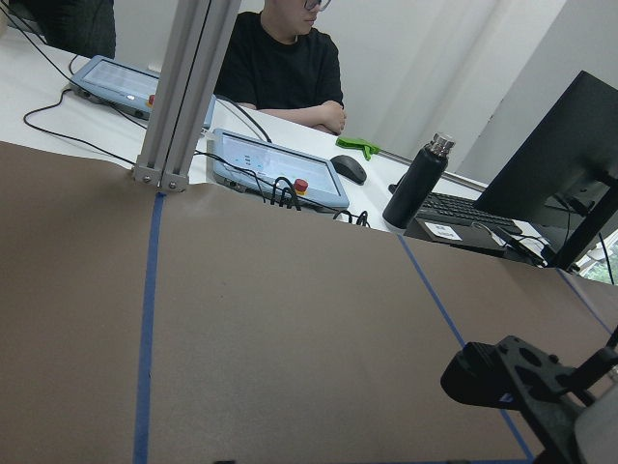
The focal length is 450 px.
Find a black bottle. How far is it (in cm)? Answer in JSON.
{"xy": [428, 166], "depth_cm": 97.4}
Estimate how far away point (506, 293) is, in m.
0.761
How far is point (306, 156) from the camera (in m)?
1.089
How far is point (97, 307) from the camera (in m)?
0.404
